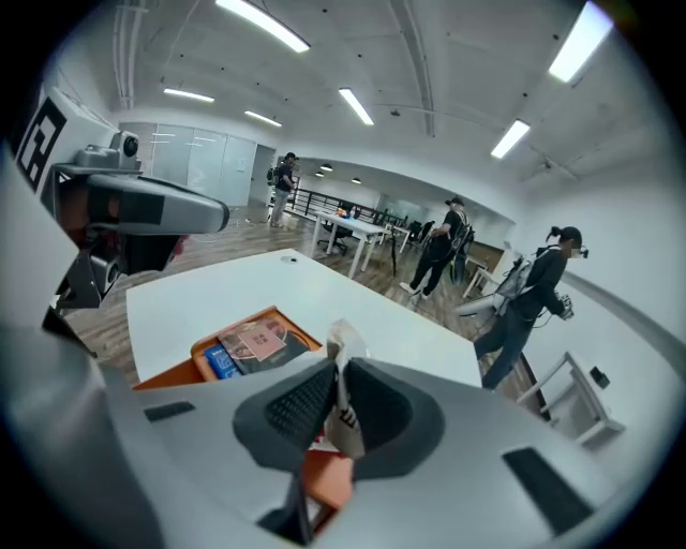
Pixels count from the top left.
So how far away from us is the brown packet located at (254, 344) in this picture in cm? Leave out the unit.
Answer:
16
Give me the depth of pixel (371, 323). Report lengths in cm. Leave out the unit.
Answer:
40
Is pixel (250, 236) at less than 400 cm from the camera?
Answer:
yes
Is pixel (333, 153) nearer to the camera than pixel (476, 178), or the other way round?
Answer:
pixel (476, 178)
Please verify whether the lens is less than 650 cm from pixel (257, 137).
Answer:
yes
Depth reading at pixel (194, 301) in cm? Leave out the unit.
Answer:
27
